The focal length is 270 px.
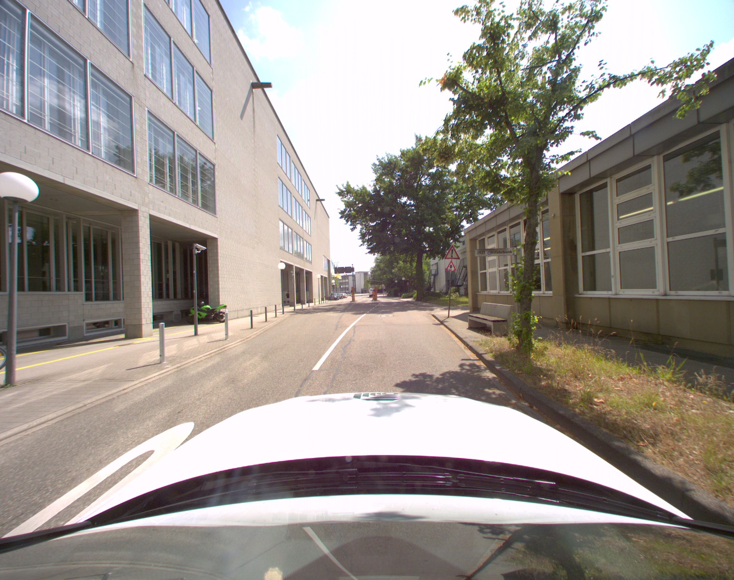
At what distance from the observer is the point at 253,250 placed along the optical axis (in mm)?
20457

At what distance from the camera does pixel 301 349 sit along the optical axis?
7401 millimetres

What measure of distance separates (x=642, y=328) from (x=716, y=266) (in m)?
1.88

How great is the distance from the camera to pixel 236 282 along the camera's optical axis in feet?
58.0

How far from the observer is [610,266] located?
7311 millimetres

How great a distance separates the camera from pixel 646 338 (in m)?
6.46

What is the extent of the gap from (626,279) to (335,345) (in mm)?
9384

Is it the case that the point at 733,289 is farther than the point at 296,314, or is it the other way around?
the point at 296,314

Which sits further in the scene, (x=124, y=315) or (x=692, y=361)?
(x=124, y=315)

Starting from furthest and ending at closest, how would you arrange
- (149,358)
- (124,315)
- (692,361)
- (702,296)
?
(124,315), (149,358), (702,296), (692,361)

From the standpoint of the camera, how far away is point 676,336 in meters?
5.82

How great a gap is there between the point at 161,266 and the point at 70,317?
5.68m

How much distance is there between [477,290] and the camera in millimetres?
16196

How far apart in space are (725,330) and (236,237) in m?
20.4

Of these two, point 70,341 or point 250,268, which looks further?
point 250,268

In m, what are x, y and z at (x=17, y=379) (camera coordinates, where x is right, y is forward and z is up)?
(-6.59, 5.11, -1.67)

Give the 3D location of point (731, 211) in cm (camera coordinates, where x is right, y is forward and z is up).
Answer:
(651, 498, 137)

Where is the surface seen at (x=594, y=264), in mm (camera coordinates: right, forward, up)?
(7066, 8713, 735)

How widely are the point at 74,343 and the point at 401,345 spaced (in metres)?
11.4

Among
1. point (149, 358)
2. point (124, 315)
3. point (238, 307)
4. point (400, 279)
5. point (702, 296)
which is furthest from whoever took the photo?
point (400, 279)

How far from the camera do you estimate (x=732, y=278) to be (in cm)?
499

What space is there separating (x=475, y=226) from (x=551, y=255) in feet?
21.2

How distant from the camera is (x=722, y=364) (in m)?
4.57
